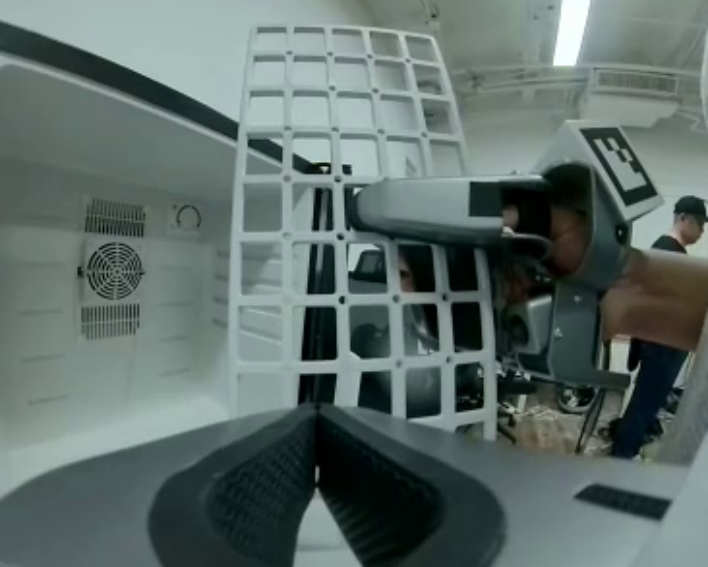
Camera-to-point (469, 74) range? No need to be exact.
251 cm from the camera.
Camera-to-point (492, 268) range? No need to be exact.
17 cm from the camera.
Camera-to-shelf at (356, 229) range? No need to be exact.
16 cm from the camera.
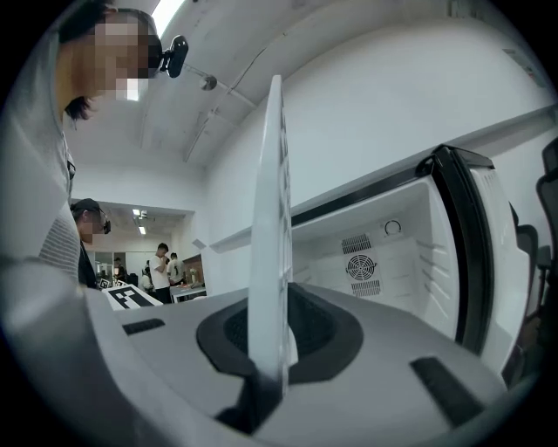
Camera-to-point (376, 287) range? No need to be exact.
33 cm from the camera.
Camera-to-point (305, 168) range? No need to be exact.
103 cm from the camera.
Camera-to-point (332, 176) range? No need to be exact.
88 cm from the camera.
